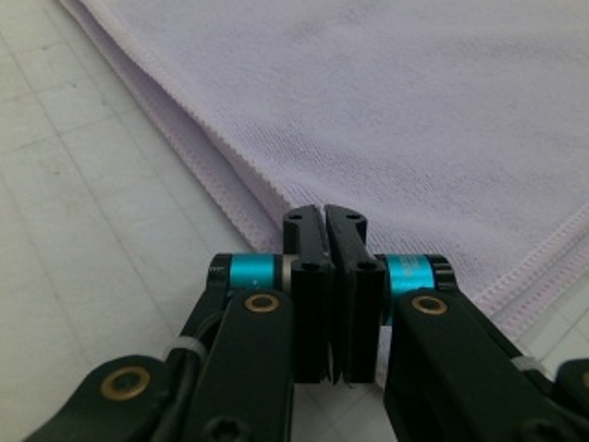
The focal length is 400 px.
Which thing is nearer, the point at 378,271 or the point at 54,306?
the point at 378,271

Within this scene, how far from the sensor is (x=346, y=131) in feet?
0.488

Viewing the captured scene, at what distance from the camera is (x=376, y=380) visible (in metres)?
0.088

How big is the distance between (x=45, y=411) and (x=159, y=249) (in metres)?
0.047

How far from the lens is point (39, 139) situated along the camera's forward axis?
0.128 metres

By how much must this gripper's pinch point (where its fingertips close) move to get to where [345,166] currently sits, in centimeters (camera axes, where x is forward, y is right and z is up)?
(2.1, 1.1, 2.6)

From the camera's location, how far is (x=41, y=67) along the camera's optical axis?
0.480 ft

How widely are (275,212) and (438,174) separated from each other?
67 mm

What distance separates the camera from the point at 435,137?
16.0cm

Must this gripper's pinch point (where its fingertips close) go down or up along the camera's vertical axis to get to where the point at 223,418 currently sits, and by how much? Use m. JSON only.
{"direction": "down", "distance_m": 0.017}

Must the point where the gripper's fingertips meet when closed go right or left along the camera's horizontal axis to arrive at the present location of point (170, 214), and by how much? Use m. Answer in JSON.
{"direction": "left", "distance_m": 0.044}

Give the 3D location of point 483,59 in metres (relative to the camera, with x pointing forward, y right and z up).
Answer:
(0.197, 0.092, 0.079)

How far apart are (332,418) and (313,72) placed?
13.1 centimetres

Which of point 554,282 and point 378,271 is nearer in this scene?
point 378,271

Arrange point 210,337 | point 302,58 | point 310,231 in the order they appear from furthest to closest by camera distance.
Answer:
point 302,58, point 310,231, point 210,337

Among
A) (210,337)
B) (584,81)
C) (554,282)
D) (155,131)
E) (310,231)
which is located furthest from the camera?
(584,81)

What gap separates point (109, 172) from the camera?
12.5cm

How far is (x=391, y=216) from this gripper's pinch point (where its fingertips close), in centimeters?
2.7

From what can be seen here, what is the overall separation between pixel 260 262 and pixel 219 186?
0.042 meters

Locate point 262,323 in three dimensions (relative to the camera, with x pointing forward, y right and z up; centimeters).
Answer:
(6.5, -0.5, -1.7)

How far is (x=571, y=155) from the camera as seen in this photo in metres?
0.169

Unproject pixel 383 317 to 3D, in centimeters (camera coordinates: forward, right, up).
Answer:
(8.1, 1.8, -1.9)

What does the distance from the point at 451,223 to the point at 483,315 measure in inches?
2.31

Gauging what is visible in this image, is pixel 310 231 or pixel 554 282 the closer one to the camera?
pixel 310 231

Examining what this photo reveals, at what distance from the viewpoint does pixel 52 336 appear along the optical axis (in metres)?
0.096

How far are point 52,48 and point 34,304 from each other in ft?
0.354

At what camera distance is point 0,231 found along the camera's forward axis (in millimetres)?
108
